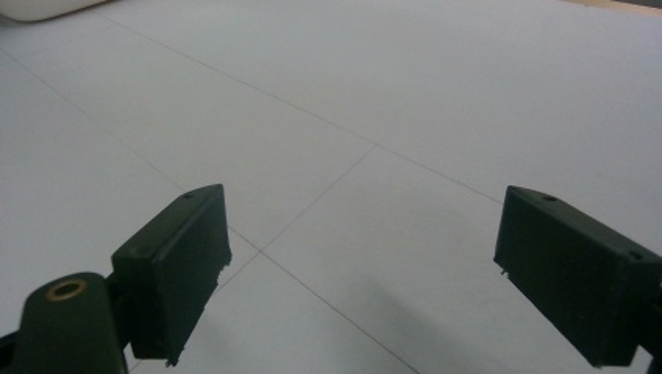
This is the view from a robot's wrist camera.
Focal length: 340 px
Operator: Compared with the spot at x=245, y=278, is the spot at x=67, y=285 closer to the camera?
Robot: yes
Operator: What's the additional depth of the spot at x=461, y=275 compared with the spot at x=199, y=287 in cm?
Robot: 6.1 centimeters
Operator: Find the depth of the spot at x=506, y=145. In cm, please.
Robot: 19.6 centimeters
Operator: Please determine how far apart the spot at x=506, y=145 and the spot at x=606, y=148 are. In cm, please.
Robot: 5.6 centimeters
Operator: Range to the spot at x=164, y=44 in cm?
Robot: 29.6 centimeters
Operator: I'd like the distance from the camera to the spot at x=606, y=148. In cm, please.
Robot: 19.3 centimeters
